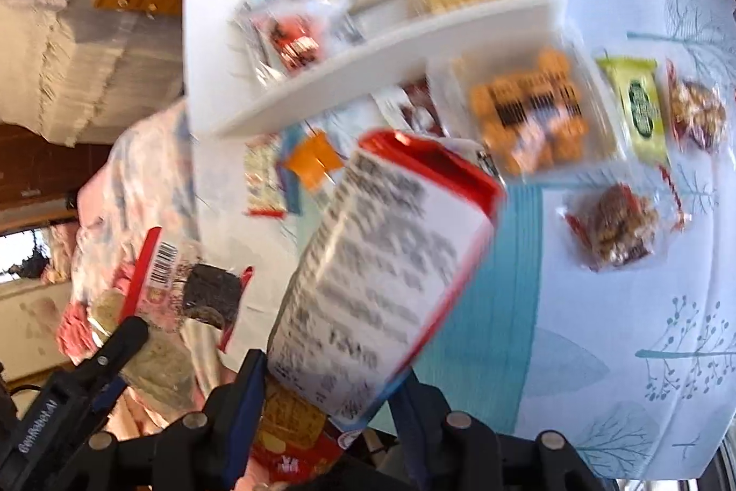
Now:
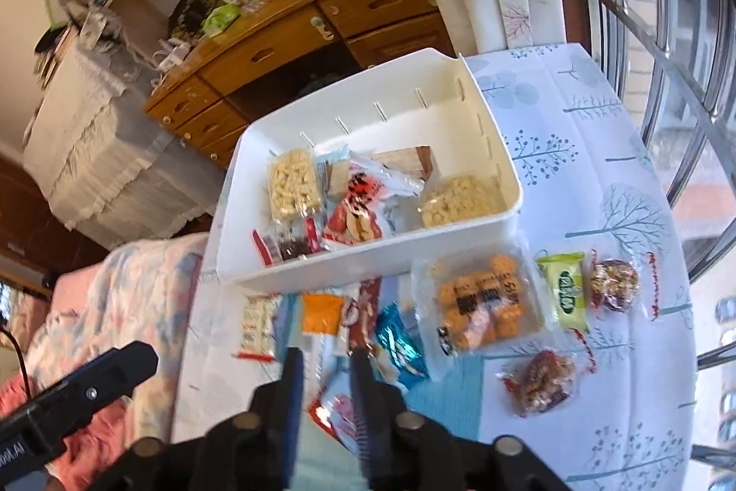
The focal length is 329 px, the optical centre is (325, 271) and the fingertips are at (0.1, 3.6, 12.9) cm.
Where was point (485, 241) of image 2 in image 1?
[524, 31]
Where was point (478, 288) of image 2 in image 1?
[523, 92]
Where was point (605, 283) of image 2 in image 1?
[689, 109]
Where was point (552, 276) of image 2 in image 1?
[620, 85]
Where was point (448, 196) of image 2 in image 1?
out of view
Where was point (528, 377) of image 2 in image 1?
[600, 219]
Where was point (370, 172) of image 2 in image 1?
out of view
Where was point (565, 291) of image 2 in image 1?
[639, 108]
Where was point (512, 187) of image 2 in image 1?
out of view
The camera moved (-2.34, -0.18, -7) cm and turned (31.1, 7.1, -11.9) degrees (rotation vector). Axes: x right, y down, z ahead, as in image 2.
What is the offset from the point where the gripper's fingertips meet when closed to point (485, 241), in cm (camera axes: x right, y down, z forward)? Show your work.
Match in image 1: (524, 31)
Lens distortion: too large to triangulate
Estimated depth ≈ 25.0 cm
Right of the camera ≈ 13.4 cm
Down from the camera ≈ -2.5 cm
From the fingertips = (right, down, depth) − fingertips = (13.4, -2.5, 25.0) − (0.1, 3.6, 12.9) = (13.3, -6.1, 12.1) cm
Is that point where the fingertips would close? no
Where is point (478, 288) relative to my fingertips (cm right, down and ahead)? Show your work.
Match in image 1: (523, 92)
Lens distortion: too large to triangulate
Estimated depth ≈ 25.1 cm
Right of the camera ≈ 12.6 cm
Down from the camera ≈ 1.4 cm
From the fingertips = (right, down, depth) − fingertips = (12.6, 1.4, 25.1) − (0.1, 3.6, 12.9) = (12.5, -2.2, 12.2) cm
Is that point where the fingertips would close? no
